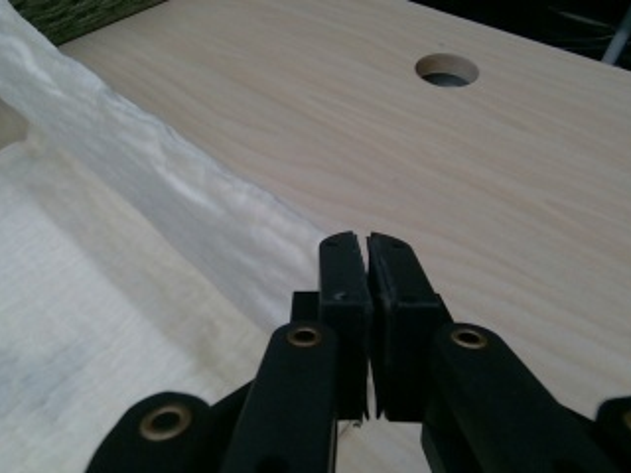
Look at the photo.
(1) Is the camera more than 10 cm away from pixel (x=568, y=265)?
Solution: Yep
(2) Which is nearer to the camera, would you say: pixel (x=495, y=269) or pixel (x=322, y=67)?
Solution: Pixel (x=495, y=269)
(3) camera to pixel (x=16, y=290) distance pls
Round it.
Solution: About 22 cm
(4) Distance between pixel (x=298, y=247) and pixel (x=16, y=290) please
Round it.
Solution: About 17 cm
